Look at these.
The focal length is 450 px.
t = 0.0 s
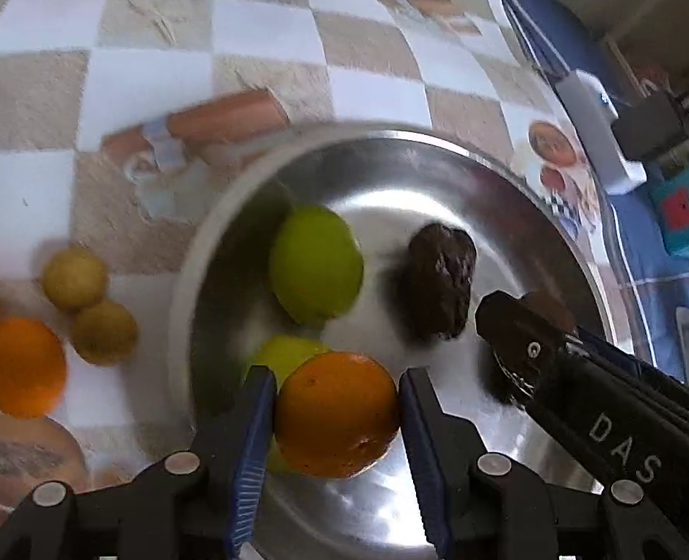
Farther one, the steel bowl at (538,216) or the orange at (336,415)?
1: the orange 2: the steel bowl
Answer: 2
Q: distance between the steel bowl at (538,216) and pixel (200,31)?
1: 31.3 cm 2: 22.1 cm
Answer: 2
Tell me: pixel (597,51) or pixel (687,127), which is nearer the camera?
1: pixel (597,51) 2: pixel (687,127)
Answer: 2
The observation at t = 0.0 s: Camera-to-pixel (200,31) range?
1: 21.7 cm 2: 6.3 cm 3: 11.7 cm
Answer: 1
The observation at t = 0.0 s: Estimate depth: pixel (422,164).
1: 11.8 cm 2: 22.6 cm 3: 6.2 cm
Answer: 2
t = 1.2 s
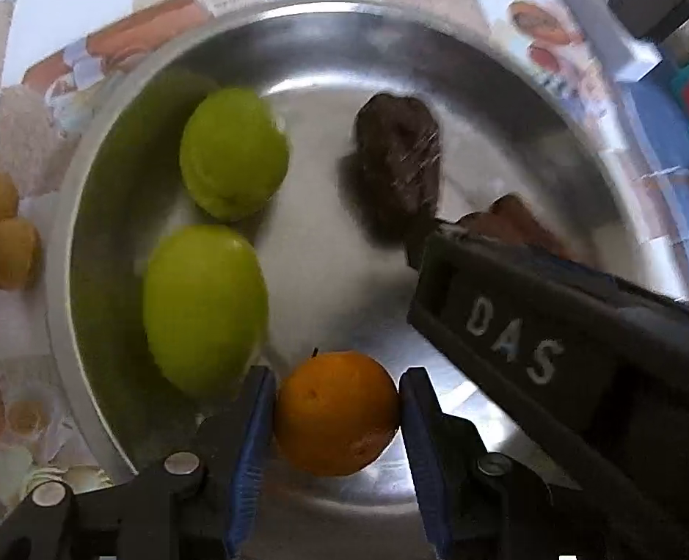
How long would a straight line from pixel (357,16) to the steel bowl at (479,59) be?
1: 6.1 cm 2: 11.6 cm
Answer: 1
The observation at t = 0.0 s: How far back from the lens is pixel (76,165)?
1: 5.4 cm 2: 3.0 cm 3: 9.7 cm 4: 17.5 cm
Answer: 4
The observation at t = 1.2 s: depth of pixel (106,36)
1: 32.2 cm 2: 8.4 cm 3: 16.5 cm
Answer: 3
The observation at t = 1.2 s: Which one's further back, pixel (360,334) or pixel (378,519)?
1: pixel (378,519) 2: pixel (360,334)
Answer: 2
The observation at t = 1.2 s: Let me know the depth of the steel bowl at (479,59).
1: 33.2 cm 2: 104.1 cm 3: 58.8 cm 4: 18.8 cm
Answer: 4
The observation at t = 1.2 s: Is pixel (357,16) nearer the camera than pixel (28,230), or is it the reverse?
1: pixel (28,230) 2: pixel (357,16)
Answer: 1
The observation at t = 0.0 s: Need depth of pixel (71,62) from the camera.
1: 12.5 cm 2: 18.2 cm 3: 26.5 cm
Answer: 2
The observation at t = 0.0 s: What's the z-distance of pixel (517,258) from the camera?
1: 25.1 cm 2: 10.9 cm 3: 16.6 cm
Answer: 1
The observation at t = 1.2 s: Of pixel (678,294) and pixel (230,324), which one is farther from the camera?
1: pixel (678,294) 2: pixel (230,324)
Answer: 1
